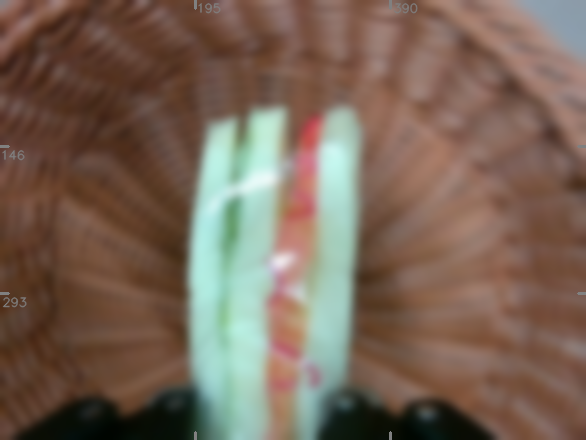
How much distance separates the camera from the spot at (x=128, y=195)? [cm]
21.6 cm
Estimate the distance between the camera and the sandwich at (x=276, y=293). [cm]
12.4 cm
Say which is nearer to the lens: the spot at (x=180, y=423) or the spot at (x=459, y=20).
The spot at (x=180, y=423)
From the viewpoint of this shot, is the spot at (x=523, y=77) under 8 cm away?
No
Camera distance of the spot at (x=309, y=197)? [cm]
13.2 cm
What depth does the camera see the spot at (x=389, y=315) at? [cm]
21.6 cm
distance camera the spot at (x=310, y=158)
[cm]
13.5 cm
